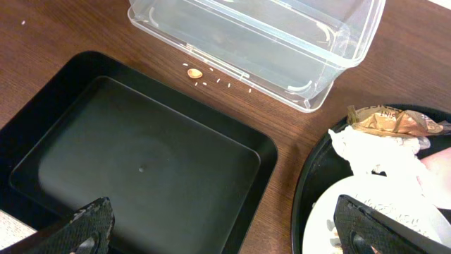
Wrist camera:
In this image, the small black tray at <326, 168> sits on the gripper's right.
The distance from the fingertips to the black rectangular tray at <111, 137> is 23.4cm.
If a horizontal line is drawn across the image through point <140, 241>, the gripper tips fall above it.
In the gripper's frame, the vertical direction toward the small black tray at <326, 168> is down.
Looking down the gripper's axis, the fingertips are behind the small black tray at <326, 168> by 16.8cm.
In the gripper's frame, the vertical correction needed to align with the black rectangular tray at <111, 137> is 6.2cm down.
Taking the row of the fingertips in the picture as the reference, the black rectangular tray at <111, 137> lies above it.
